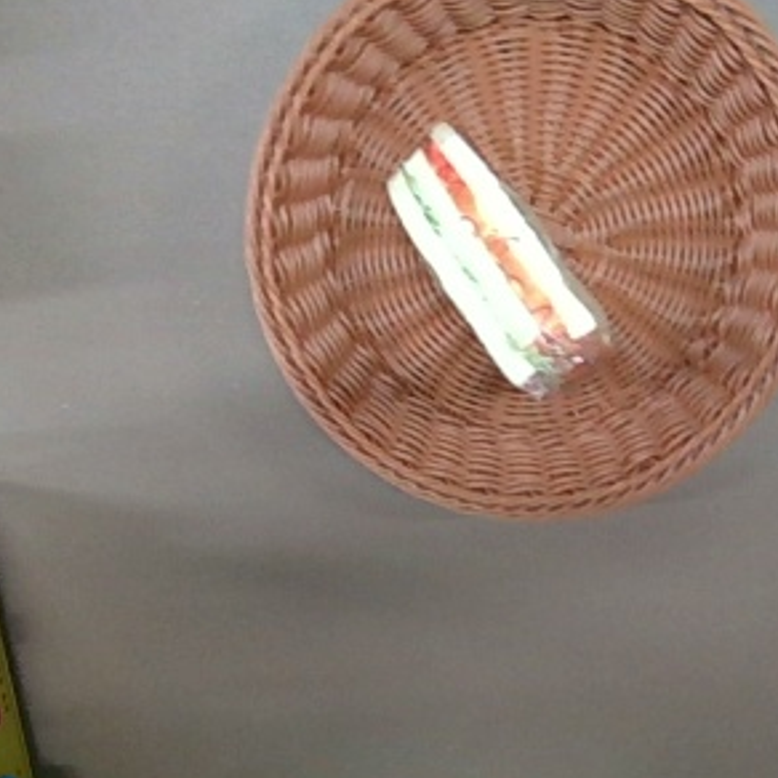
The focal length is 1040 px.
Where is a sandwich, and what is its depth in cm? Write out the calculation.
Pixel: (494, 262)
Edge pixels: (444, 292), (537, 226)
Size in pixels = √((537 - 444)² + (292 - 226)²) = 114 px
True size ≈ 5.4 cm
Distance = focal length · true size / size in pixels = 1040 · 5.4 / 114 = 49.3 cm
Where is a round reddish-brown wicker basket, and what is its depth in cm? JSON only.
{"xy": [670, 67], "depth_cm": 52.9}
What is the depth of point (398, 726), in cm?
67.9
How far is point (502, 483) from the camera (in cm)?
57.9
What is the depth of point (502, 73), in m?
0.532
